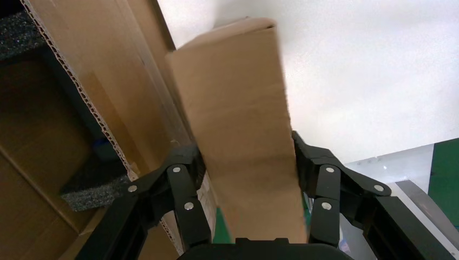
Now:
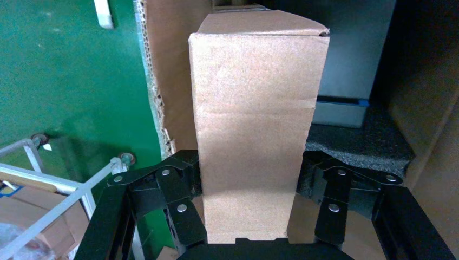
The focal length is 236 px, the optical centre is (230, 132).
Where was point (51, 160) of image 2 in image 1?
out of view
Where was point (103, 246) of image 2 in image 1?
on the gripper
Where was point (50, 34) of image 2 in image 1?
out of view
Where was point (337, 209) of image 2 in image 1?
on the gripper
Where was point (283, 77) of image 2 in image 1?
moved
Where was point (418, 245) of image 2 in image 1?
on the gripper
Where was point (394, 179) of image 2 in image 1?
on the gripper
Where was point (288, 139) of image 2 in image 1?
moved
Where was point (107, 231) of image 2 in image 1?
on the gripper
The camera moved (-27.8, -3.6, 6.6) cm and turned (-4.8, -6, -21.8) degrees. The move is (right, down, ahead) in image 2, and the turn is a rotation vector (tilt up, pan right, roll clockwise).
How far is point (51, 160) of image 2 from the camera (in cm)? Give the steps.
Match in image 1: out of view, so can't triangulate
Estimated depth ~ 138.4 cm
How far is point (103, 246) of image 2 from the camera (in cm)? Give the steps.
Match in image 1: it moves with the camera, so can't triangulate
Estimated depth ~ 8.0 cm
